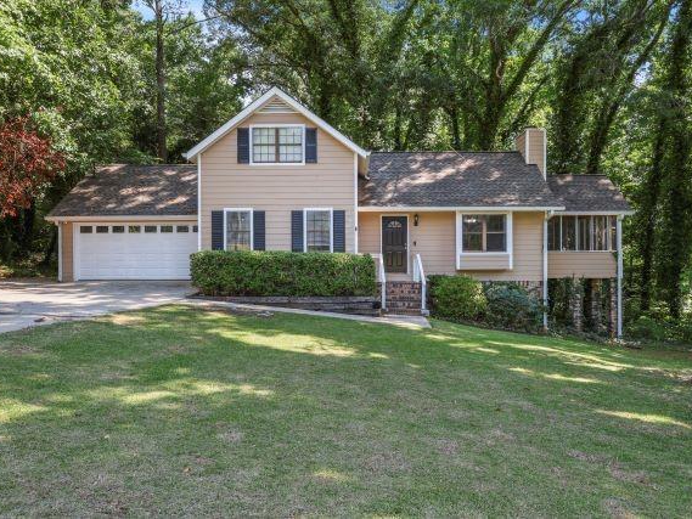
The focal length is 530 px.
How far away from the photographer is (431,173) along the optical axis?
18.0 meters

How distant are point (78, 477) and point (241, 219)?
12.8m

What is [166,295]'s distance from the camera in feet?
46.4

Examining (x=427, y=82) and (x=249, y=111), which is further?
(x=427, y=82)

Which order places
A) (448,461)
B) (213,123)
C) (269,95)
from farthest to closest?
(213,123)
(269,95)
(448,461)

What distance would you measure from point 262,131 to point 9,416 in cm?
1256

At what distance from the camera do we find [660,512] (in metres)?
3.51

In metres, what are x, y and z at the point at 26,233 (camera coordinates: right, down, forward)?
(-14.85, -1.19, 24.77)

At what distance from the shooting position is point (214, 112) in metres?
26.5

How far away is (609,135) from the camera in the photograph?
24407 mm

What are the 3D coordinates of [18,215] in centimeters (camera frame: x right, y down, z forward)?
(-1475, -198, 2407)

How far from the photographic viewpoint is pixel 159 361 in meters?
6.95

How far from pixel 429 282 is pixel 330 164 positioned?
4617mm

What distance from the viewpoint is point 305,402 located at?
18.1ft

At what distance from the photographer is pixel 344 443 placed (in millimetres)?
4434

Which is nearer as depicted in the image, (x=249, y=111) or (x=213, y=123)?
(x=249, y=111)

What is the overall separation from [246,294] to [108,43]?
496 inches

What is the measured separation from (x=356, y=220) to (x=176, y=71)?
15804mm

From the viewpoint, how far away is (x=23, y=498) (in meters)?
3.27

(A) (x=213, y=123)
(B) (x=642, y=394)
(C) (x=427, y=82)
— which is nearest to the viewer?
(B) (x=642, y=394)

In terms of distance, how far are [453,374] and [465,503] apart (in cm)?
383

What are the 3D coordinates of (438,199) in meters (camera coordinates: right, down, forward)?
(2.87, -1.85, 16.37)

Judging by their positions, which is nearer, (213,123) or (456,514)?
(456,514)
